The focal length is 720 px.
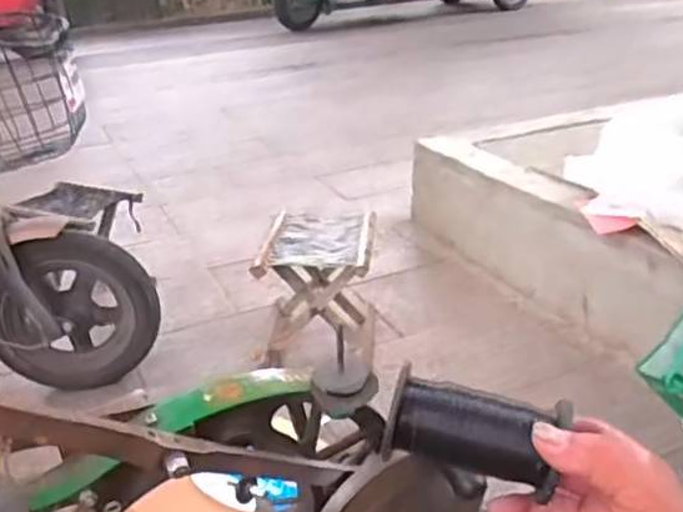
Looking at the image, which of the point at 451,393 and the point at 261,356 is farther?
the point at 261,356

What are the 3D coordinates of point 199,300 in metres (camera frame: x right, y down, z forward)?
(-0.336, 0.109, 1.671)

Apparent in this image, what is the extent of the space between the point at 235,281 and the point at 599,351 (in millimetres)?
825

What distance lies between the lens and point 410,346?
1.524m

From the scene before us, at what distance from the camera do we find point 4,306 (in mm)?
1287

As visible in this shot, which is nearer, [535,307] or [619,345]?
[619,345]

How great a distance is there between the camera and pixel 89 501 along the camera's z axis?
40.9 cm

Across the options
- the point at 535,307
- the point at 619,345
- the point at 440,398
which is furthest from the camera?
the point at 535,307

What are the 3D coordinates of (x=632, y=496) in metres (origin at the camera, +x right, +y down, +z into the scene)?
(0.134, 0.111, 0.326)

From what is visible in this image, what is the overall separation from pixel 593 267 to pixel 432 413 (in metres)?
1.157

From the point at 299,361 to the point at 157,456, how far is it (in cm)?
110.2

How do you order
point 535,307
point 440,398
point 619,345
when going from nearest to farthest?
point 440,398 → point 619,345 → point 535,307

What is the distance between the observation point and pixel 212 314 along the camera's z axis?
5.470 ft

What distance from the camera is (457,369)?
143.6cm

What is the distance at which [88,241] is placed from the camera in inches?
51.76

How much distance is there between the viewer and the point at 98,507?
416mm

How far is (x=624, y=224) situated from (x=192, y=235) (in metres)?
1.107

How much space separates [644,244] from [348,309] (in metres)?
0.596

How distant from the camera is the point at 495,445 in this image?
0.367 meters

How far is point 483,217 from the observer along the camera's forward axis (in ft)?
5.614

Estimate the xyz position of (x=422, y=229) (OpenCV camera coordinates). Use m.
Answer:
(0.211, -0.063, 1.920)

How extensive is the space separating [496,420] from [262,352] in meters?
1.127
